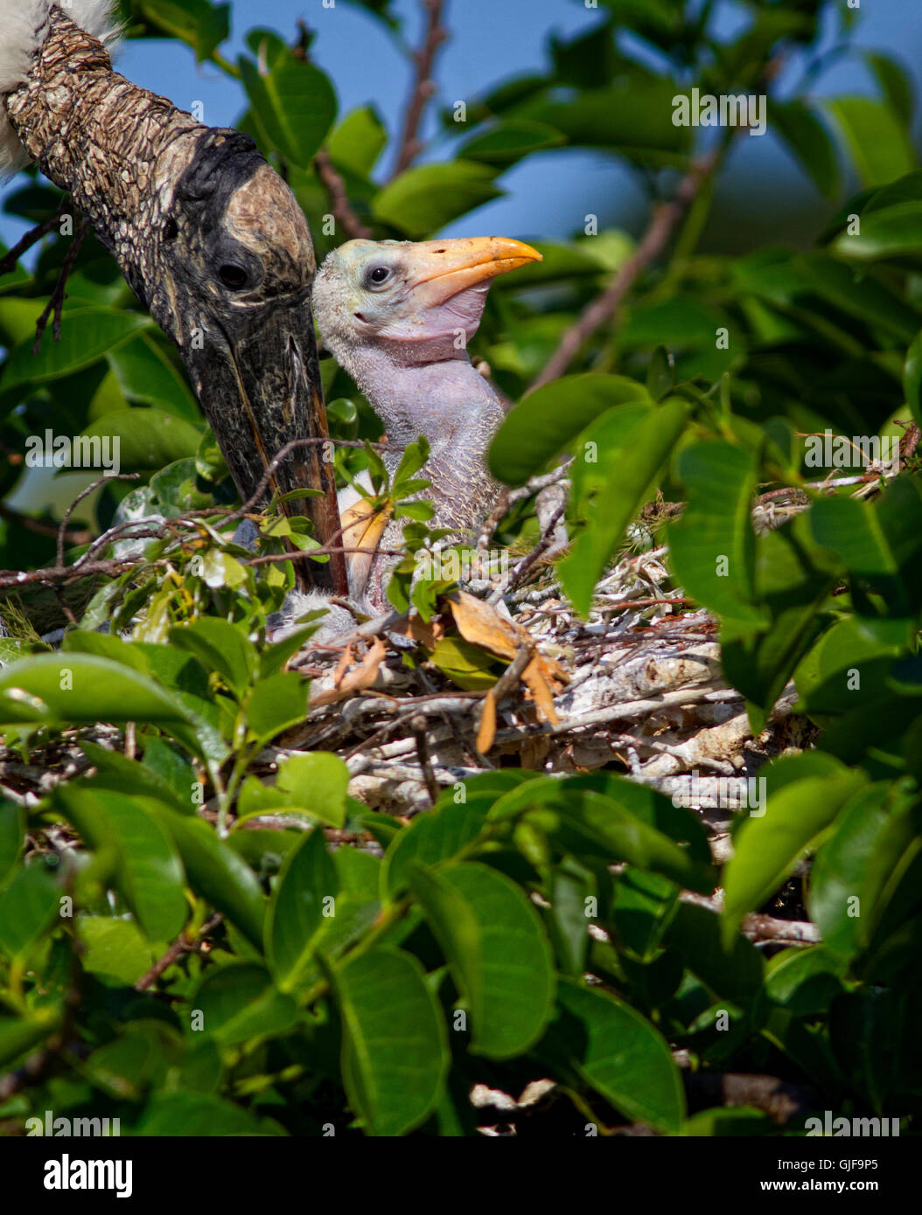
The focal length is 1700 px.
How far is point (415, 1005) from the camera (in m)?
0.73
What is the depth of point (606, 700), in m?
0.99
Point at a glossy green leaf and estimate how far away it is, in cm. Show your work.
Pixel: (491, 952)
Endpoints: (451, 864), (529, 1044)
Apparent size = √((529 - 451)² + (1044 - 864)²) = 196 px
Physical size ≈ 8.4 cm
Depth = focal length · physical size / apparent size = 1700 · 8.4 / 196 = 72.9 cm
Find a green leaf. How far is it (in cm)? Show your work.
Pixel: (614, 824)
Endpoints: (513, 790), (709, 856)
Apparent size = √((709 - 513)² + (856 - 790)²) = 207 px
Physical size ≈ 9.3 cm
Depth = focal length · physical size / apparent size = 1700 · 9.3 / 207 = 76.4 cm
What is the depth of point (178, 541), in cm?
98.4
